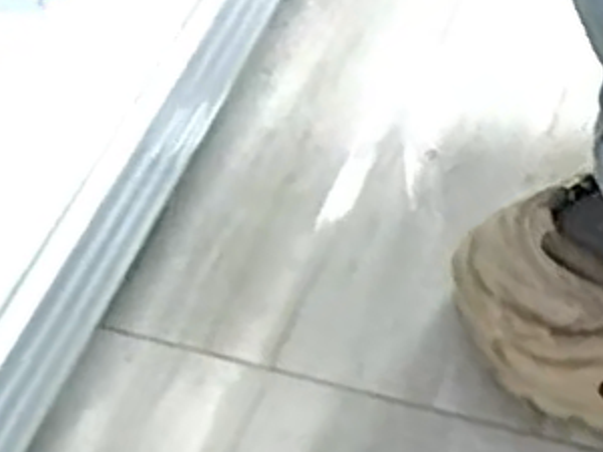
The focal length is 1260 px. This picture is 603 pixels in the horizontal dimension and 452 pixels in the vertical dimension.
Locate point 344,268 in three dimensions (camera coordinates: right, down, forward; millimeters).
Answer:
(22, 21, 636)

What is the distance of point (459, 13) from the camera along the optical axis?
0.772 metres

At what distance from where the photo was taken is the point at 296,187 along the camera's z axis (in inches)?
26.28

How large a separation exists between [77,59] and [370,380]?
0.217 meters

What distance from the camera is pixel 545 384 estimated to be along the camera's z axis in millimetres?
540

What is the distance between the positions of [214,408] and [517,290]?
5.99 inches

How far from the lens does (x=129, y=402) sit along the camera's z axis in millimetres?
589

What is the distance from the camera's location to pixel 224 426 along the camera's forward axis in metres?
0.578

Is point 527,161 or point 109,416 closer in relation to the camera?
point 109,416

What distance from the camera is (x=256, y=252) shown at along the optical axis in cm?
64.4

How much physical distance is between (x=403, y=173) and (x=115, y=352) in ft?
0.586

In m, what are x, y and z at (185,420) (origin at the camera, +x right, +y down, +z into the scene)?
(-0.053, 0.089, 0.582)

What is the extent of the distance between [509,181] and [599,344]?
0.153m

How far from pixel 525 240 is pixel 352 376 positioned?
0.367 feet

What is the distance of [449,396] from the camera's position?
572mm

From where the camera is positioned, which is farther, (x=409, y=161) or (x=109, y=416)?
(x=409, y=161)

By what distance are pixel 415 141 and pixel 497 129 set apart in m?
0.046

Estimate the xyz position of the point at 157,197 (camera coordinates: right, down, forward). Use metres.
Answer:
(-0.061, -0.012, 0.533)

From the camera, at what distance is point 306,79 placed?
0.740 meters

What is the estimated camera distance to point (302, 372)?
60.1cm
